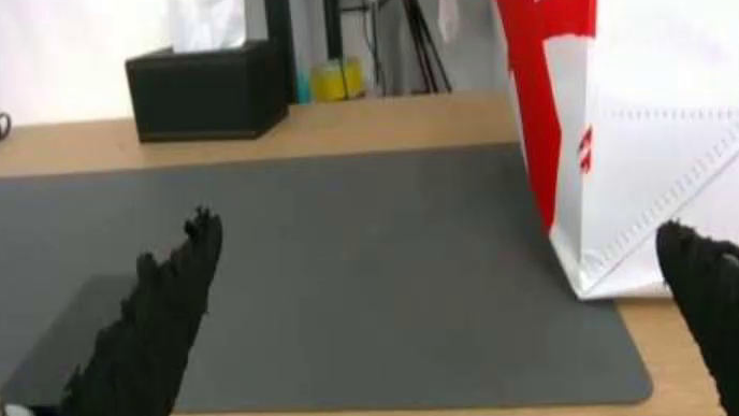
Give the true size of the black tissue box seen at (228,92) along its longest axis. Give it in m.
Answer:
approx. 0.228 meters
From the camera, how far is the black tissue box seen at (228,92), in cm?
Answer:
approx. 75.4 centimeters
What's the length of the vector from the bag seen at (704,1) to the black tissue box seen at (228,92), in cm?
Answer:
approx. 61.7 centimeters
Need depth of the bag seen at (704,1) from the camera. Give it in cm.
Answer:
approx. 30.3 centimeters
